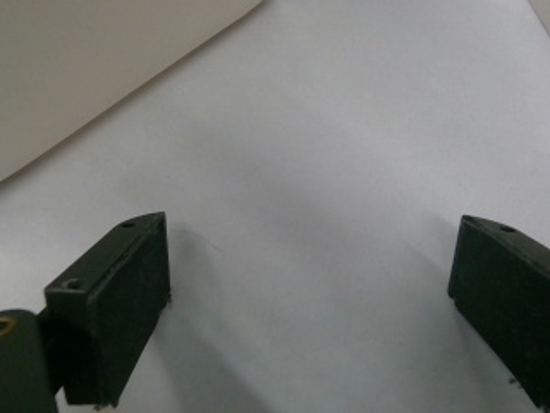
Prompt: Find the depth of the spot at pixel (x=61, y=222).
1. 22.9 cm
2. 45.2 cm
3. 11.6 cm
Response: 3

Prompt: please estimate depth for the spot at pixel (x=117, y=236)
1. 3.5 cm
2. 7.6 cm
Response: 2

Prompt: Which is closer to where the photo was taken from, the spot at pixel (x=533, y=369) or the spot at pixel (x=471, y=176)?
1. the spot at pixel (x=471, y=176)
2. the spot at pixel (x=533, y=369)
Response: 2

